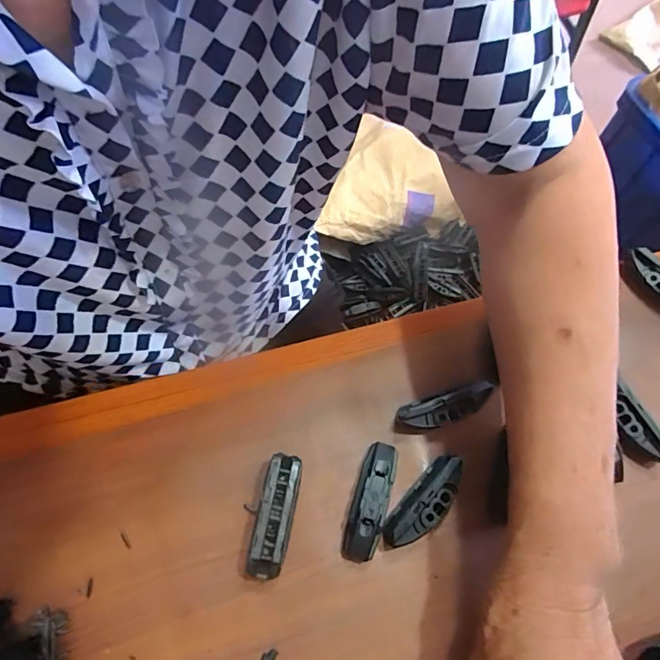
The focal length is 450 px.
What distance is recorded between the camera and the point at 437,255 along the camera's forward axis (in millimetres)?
791

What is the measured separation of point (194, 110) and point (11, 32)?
94 mm

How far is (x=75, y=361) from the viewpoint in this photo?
0.320 metres

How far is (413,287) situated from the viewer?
2.475 ft

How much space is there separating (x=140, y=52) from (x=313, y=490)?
26.2cm

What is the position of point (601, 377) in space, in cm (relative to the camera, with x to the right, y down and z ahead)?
(13.8, 2.4, 23.1)

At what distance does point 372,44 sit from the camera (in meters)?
0.224

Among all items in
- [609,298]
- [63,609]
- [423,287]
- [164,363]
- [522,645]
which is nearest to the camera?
[522,645]

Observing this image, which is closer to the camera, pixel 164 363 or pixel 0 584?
pixel 0 584

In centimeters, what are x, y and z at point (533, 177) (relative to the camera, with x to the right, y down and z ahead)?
(11.0, -8.2, 24.6)

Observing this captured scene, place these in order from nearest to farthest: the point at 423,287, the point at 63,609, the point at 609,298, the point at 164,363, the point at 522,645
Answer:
the point at 522,645, the point at 609,298, the point at 63,609, the point at 164,363, the point at 423,287

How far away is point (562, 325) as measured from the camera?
0.234 m

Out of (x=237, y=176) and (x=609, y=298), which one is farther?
(x=237, y=176)

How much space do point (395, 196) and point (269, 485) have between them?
584mm

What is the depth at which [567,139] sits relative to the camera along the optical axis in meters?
0.231

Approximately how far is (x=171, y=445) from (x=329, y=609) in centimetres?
14.7

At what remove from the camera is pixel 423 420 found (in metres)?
0.315

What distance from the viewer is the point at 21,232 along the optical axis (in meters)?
0.241

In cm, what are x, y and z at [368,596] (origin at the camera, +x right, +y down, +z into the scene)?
(2.4, 16.6, 28.3)

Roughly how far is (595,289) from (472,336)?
0.417 ft

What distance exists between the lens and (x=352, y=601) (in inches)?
11.10

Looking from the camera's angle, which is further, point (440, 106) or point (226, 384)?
point (226, 384)

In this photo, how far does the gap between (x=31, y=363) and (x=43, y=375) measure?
0.051 feet
